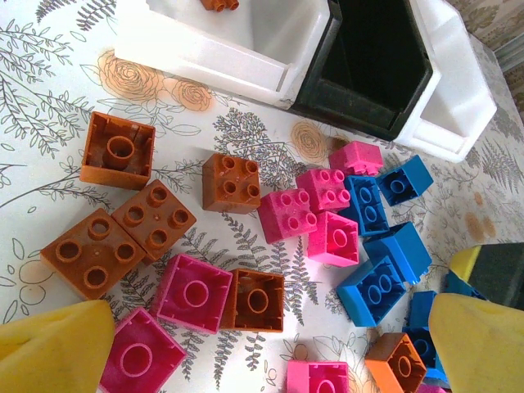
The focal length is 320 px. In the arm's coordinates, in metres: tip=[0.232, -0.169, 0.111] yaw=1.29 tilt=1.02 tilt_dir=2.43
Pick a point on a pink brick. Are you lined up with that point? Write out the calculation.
Pink brick: at (191, 292)
Going straight down, the gripper lands at: (181, 326)
Error right in the picture ≈ 0.004 m
Error up in the picture ≈ 0.017 m
Picture right, in the arm's axes = (cos(yaw), sin(yaw)) = (cos(1.29), sin(1.29)) = (0.277, 0.961)
Picture up, in the arm's axes = (-sin(yaw), cos(yaw)) = (-0.961, 0.277)
Move = error right × picture right + error up × picture up = 0.004 × (0.277, 0.961) + 0.017 × (-0.961, 0.277) = (-0.015, 0.009) m
Goal = tip + move = (0.232, -0.169) + (-0.015, 0.009) = (0.217, -0.160) m
Length of the move = √((-0.015)² + 0.009²) = 0.017 m
Lined up (within 0.02 m)? 0.017 < 0.02, so yes
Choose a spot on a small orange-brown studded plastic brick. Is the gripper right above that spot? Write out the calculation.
Small orange-brown studded plastic brick: at (95, 253)
Going straight down, the gripper lands at: (181, 326)
Error right in the picture ≈ -0.043 m
Error up in the picture ≈ 0.030 m
Picture right, in the arm's axes = (cos(yaw), sin(yaw)) = (cos(1.29), sin(1.29)) = (0.277, 0.961)
Picture up, in the arm's axes = (-sin(yaw), cos(yaw)) = (-0.961, 0.277)
Move = error right × picture right + error up × picture up = -0.043 × (0.277, 0.961) + 0.030 × (-0.961, 0.277) = (-0.041, -0.033) m
Goal = tip + move = (0.232, -0.169) + (-0.041, -0.033) = (0.191, -0.202) m
Length of the move = √((-0.041)² + (-0.033)²) = 0.053 m
Lined up (within 0.02 m)? 0.053 ≥ 0.02, so no
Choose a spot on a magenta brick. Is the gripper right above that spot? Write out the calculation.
Magenta brick: at (286, 216)
Going straight down, the gripper lands at: (181, 326)
Error right in the picture ≈ 0.064 m
Error up in the picture ≈ 0.070 m
Picture right, in the arm's axes = (cos(yaw), sin(yaw)) = (cos(1.29), sin(1.29)) = (0.277, 0.961)
Picture up, in the arm's axes = (-sin(yaw), cos(yaw)) = (-0.961, 0.277)
Move = error right × picture right + error up × picture up = 0.064 × (0.277, 0.961) + 0.070 × (-0.961, 0.277) = (-0.050, 0.081) m
Goal = tip + move = (0.232, -0.169) + (-0.050, 0.081) = (0.182, -0.088) m
Length of the move = √((-0.050)² + 0.081²) = 0.095 m
Lined up (within 0.02 m)? 0.095 ≥ 0.02, so no
